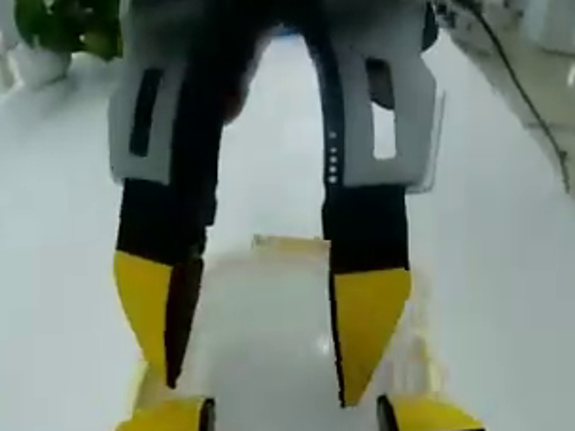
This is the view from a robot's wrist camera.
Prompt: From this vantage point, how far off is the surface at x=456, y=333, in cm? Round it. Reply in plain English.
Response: The z-distance from the camera to the surface at x=456, y=333 is 23 centimetres.

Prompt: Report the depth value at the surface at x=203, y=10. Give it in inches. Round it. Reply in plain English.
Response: The range from the camera to the surface at x=203, y=10 is 4 inches.

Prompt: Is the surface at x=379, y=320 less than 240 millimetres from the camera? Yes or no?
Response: yes

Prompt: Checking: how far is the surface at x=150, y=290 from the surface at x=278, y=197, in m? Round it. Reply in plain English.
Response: Measured point to point, the surface at x=150, y=290 and the surface at x=278, y=197 are 0.24 metres apart.

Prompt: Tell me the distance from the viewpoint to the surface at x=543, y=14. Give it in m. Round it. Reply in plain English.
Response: The z-distance from the camera to the surface at x=543, y=14 is 2.59 metres.

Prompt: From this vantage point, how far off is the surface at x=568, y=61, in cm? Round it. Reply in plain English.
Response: The camera is separated from the surface at x=568, y=61 by 273 centimetres.

